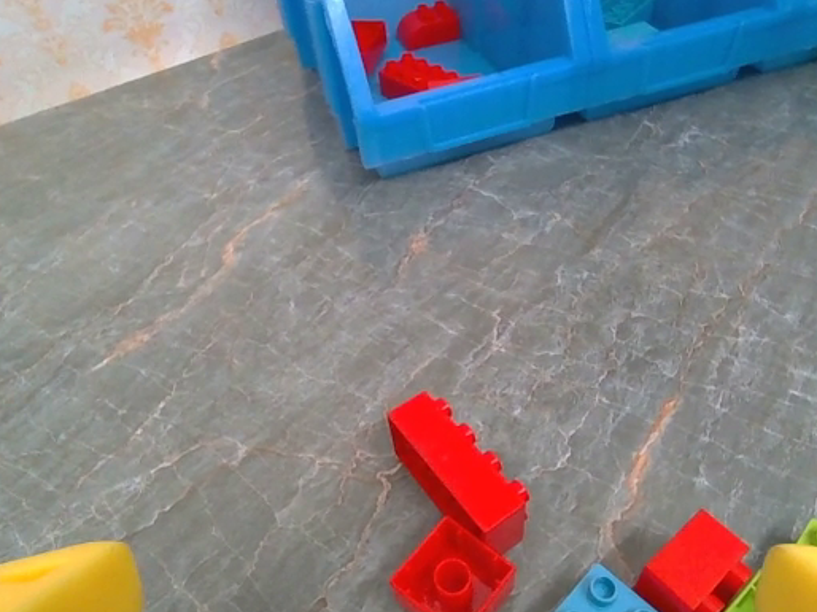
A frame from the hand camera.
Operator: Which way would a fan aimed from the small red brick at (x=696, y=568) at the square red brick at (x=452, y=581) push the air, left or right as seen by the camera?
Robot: Left
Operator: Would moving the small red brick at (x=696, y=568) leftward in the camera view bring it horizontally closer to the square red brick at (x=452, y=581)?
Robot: Yes
